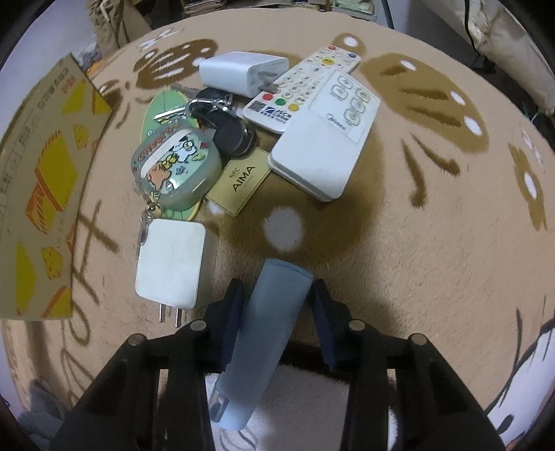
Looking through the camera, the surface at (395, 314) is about 11.0 cm away.
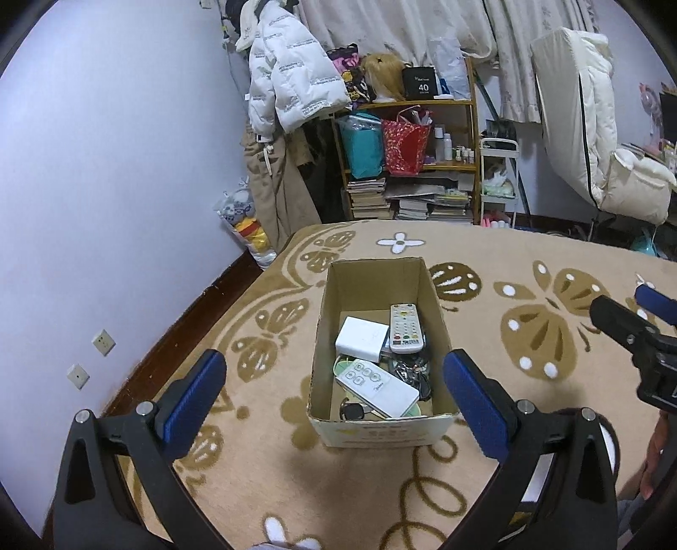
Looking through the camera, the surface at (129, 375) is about 83.3 cm away.
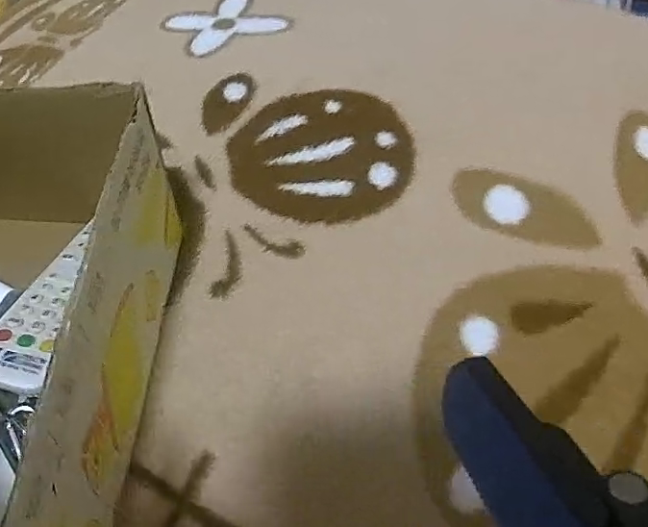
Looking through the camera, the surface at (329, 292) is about 30.7 cm away.
